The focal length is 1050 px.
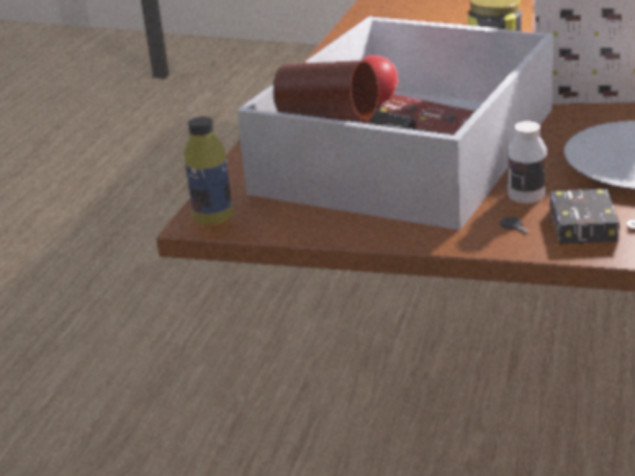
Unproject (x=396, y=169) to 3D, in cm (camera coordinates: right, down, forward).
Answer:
(9.6, -8.3, 126.8)

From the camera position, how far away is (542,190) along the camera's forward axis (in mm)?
1314

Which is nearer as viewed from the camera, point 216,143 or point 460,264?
point 460,264

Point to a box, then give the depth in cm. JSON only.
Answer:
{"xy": [607, 2], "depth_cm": 149.8}

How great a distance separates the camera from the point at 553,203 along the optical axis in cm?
125.1

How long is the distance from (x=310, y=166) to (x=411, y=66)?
0.39 m

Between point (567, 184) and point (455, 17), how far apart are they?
74.4 centimetres

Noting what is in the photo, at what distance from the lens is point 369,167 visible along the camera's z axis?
128.6 centimetres

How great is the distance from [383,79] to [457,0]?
2.241 ft

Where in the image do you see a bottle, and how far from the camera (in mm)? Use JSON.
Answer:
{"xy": [527, 164], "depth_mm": 1287}

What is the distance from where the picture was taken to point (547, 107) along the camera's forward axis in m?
1.54

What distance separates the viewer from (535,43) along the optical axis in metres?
1.52

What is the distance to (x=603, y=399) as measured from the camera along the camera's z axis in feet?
7.04

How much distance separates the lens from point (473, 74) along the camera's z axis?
5.229 feet

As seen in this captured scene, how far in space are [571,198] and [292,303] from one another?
1382 millimetres

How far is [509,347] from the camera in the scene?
91.93 inches

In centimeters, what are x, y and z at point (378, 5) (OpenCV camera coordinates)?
(12.3, -46.9, 209.9)
